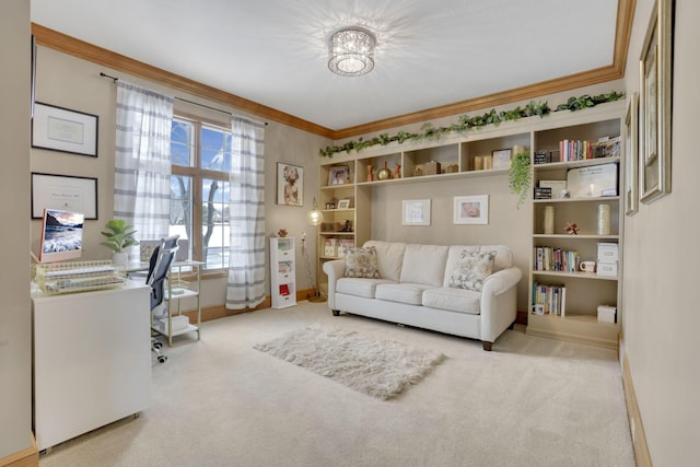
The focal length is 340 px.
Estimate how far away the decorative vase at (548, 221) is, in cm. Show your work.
Endpoints: (549, 205), (548, 234)
Physical size ~ 31.5 cm
Size in the image = sqrt((549 - 548)**2 + (234 - 205)**2) = 29 px
Distance from the camera = focal length * physical size / size in the image = 340 * 31.5 / 29 = 369.3 cm
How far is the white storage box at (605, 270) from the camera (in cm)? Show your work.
Endpoints: (596, 268), (617, 269)
Physical size ~ 20.5 cm
Size in the image = sqrt((617 - 596)**2 + (269 - 268)**2) = 21 px
Distance from the camera = focal length * physical size / size in the image = 340 * 20.5 / 21 = 331.9 cm
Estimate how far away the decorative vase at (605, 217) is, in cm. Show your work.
Endpoints: (604, 203), (604, 235)
Physical size ~ 30.5 cm
Size in the image = 235 - 203 = 32 px
Distance from the camera = focal length * physical size / size in the image = 340 * 30.5 / 32 = 324.1 cm
